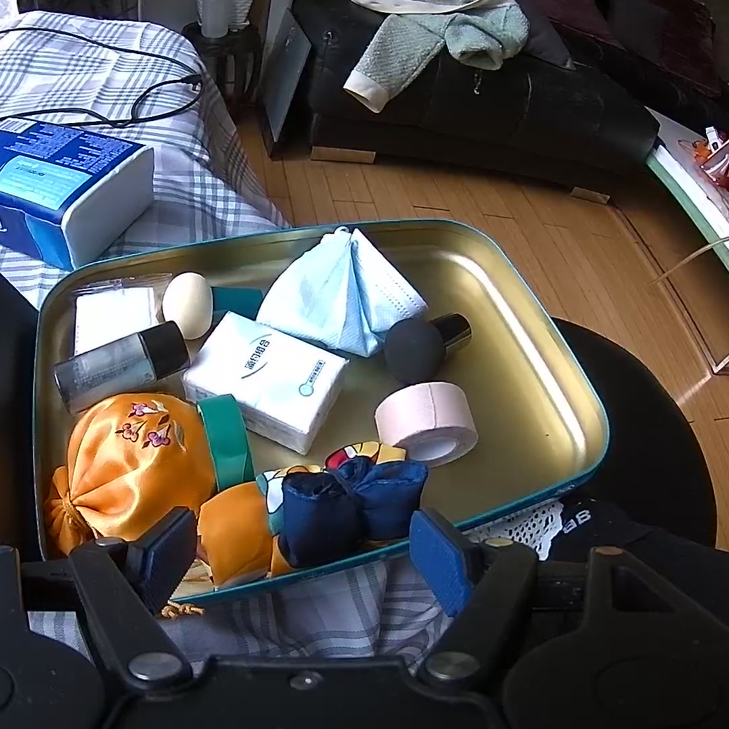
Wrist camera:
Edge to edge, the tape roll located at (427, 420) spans 5 centimetres.
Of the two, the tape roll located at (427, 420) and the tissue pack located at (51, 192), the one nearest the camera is the tape roll.
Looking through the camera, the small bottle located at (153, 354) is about 24 centimetres away.
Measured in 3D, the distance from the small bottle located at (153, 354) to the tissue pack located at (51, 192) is 15 centimetres.
